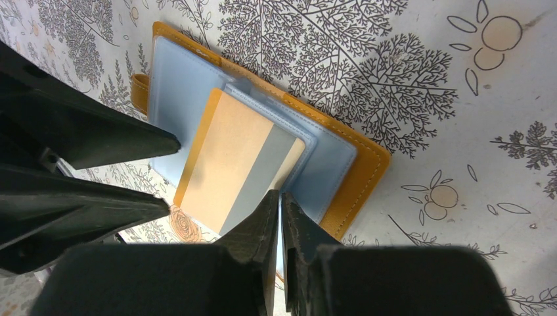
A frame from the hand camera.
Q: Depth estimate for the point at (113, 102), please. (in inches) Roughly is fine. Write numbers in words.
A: Nine inches
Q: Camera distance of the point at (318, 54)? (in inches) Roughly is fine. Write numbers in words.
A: Five inches
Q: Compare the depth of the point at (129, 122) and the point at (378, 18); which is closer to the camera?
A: The point at (378, 18)
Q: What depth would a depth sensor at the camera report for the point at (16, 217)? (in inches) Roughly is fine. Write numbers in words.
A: Five inches
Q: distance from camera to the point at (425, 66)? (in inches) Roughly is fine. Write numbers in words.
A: Four inches
